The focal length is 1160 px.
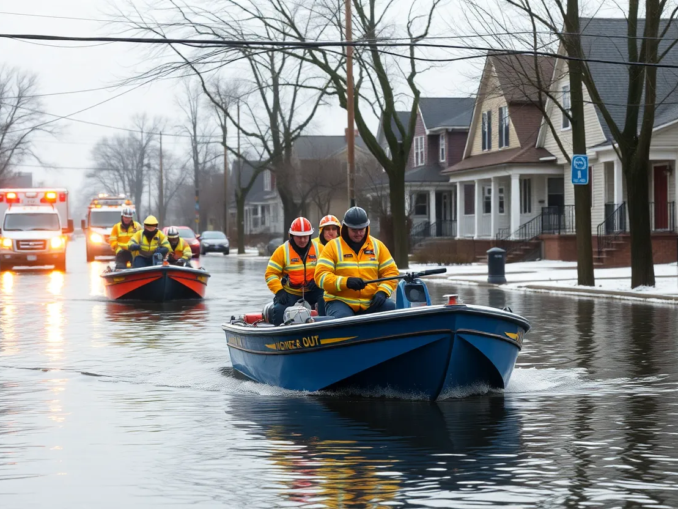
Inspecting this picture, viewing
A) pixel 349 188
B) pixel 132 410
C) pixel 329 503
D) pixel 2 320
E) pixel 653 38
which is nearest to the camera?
pixel 329 503

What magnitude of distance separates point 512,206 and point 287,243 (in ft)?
110

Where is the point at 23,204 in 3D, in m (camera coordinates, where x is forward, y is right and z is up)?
(47.67, -12.96, 2.05)

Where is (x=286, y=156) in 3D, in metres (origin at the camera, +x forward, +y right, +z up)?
(64.97, -2.94, 5.48)

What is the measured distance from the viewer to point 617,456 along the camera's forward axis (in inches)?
326

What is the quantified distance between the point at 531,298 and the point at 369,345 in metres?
15.9

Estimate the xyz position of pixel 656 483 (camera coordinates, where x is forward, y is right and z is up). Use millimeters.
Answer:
(7324, 1991, -1437)

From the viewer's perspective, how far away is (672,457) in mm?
8199

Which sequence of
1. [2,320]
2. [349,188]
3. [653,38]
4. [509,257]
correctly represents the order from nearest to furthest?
[2,320]
[653,38]
[349,188]
[509,257]

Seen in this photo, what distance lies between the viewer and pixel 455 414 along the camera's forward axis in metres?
10.3

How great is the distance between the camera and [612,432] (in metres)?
9.29

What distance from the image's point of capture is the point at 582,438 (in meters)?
9.01

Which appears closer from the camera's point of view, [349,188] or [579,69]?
[579,69]

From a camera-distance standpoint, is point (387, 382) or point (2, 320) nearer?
point (387, 382)

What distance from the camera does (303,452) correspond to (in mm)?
8576

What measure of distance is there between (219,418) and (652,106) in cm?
1754

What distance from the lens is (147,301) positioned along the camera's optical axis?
25.8m

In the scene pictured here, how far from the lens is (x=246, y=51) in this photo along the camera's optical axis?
3441 centimetres

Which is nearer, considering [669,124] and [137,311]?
[137,311]

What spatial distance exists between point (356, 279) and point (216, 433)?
253 cm

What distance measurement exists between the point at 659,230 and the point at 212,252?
37.3m

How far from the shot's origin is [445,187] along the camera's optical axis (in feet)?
201

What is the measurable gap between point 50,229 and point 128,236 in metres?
17.5
